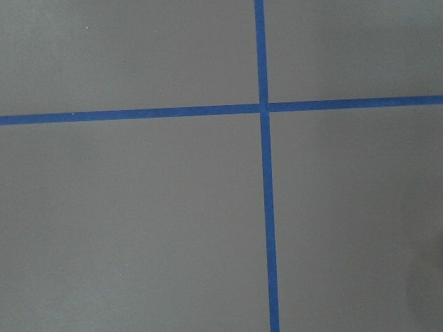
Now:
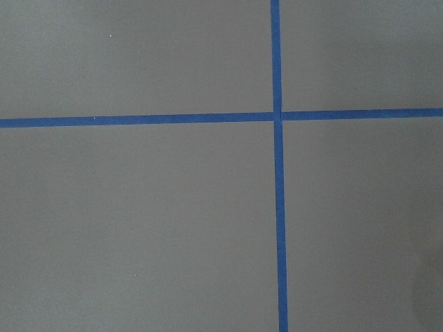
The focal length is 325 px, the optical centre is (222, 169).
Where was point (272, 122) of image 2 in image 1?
[258, 114]
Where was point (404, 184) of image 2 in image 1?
[396, 175]
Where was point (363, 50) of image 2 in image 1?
[352, 37]
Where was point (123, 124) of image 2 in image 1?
[104, 119]
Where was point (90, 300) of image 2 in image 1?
[75, 301]
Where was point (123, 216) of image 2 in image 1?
[106, 214]
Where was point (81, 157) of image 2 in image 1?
[62, 155]
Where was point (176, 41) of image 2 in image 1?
[156, 32]
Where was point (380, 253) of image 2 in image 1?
[373, 247]
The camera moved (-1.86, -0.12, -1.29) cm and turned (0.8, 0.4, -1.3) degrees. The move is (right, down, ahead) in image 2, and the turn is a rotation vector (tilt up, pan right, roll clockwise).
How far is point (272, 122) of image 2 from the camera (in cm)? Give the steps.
Match in image 1: (258, 114)
Lens distortion: small
Corrected for the turn = (258, 114) rotated by (-0.8, -0.4, 1.3) degrees = (257, 119)
Parallax in x = 257 - 272 = -15 px
Pixels from centre = 257 - 222 = 35 px
Depth = (focal length * move right - pixels from centre * move ahead) / parallax = (325 * (-1.86) - 35 * (-1.29)) / (-15) = (-604.5 - (-45.15)) / (-15) = -559.35 / (-15) = 37.3 cm
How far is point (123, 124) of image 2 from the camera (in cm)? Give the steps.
Match in image 1: (104, 119)
Lens distortion: small
Corrected for the turn = (104, 119) rotated by (-0.8, -0.4, 1.3) degrees = (103, 121)
Parallax in x = 103 - 123 = -20 px
Pixels from centre = 103 - 222 = -119 px
Depth = (focal length * move right - pixels from centre * move ahead) / parallax = (325 * (-1.86) - (-119) * (-1.29)) / (-20) = (-604.5 - 153.51) / (-20) = -758.01 / (-20) = 37.9 cm
